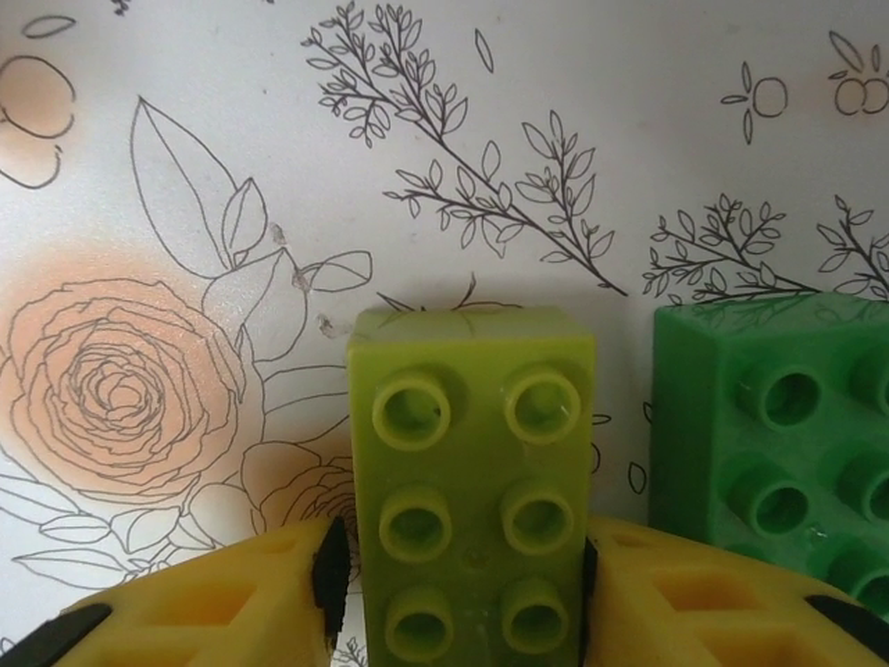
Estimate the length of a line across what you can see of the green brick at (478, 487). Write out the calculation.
Real span ≈ 3.2 cm
Edges: (356, 487), (588, 487)
Apparent span = 588 − 356 = 232 px
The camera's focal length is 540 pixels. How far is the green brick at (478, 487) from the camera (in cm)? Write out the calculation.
Depth = focal length × real span / apparent span = 540 × 3.2 / 232 = 7.4 cm
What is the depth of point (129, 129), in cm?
7.6
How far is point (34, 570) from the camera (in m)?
0.092
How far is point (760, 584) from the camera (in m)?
0.066
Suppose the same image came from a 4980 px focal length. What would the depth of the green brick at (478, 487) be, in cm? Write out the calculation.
Depth = focal length × real span / apparent span = 4980 × 3.2 / 232 = 68.7 cm
